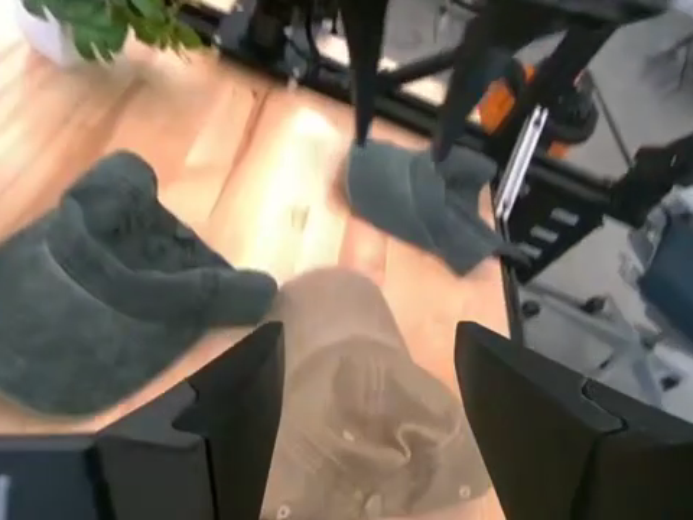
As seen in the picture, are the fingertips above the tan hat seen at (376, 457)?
Yes.

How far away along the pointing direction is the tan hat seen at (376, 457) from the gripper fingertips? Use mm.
155mm ahead.

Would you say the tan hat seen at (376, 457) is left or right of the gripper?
Right for the tan hat seen at (376, 457).

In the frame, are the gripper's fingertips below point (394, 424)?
No.

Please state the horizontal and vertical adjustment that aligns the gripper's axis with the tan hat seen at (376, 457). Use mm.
You'd move 20mm right and 175mm down.

